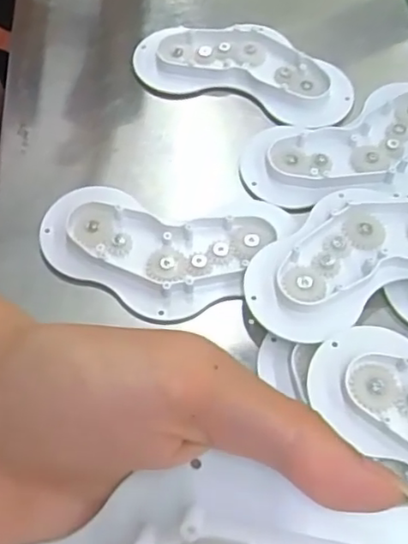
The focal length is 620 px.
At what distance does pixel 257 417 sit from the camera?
150mm

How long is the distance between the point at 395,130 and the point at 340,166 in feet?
0.153

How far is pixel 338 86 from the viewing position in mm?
413

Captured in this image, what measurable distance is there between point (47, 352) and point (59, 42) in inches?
23.61

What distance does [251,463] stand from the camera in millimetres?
159

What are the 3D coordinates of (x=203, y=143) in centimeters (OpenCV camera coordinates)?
(0.0, -8.4, 40.3)

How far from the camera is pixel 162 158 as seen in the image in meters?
0.400

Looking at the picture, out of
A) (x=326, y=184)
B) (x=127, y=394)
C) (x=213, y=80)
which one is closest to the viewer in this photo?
(x=127, y=394)

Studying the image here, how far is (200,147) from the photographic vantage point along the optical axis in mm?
401

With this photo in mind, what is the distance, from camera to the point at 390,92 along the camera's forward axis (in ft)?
1.347

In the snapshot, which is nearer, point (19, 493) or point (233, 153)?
point (19, 493)

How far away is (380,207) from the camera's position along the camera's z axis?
1.168 feet

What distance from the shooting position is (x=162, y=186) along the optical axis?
0.387m

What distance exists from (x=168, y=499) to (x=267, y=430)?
33 millimetres

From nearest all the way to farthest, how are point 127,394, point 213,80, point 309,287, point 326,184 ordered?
point 127,394 < point 309,287 < point 326,184 < point 213,80

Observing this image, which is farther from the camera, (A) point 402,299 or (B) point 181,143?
(B) point 181,143

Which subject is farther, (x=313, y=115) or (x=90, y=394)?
(x=313, y=115)

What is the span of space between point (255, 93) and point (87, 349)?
0.305 metres

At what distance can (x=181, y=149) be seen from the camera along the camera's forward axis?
0.402m

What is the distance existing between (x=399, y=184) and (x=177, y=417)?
0.282 m

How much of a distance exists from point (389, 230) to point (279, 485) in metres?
0.228

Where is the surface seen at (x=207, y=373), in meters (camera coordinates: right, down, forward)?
(0.001, 0.024, 0.151)

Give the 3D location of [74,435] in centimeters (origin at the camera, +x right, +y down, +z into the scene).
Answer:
(-3.1, 3.9, 14.9)
